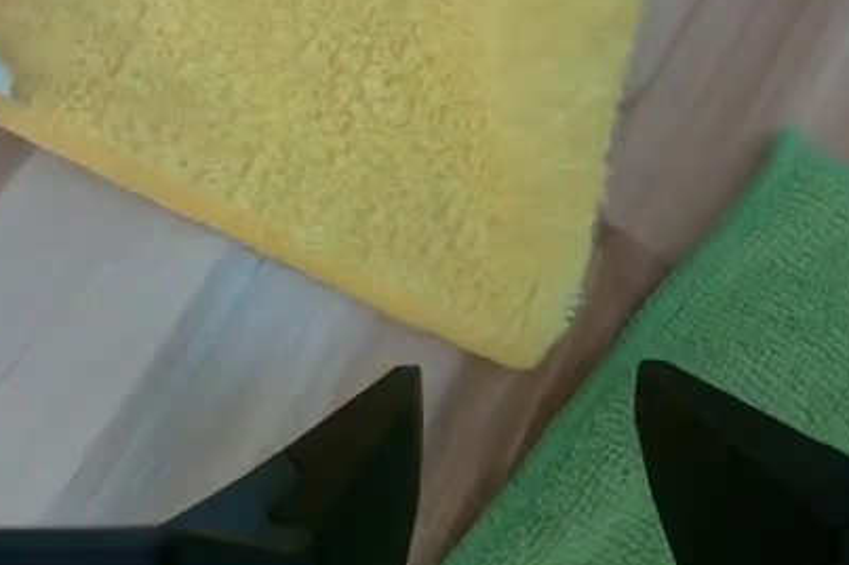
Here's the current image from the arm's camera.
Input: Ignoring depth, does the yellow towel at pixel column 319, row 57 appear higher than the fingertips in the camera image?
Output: yes
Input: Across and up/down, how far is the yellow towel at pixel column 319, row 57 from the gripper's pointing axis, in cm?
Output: 3.9 cm to the left / 5.0 cm up
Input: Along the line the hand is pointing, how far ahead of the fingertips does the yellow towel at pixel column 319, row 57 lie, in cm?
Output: 4.6 cm
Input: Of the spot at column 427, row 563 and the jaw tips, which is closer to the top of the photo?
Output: the jaw tips
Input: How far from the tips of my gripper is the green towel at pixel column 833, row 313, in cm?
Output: 7.7 cm
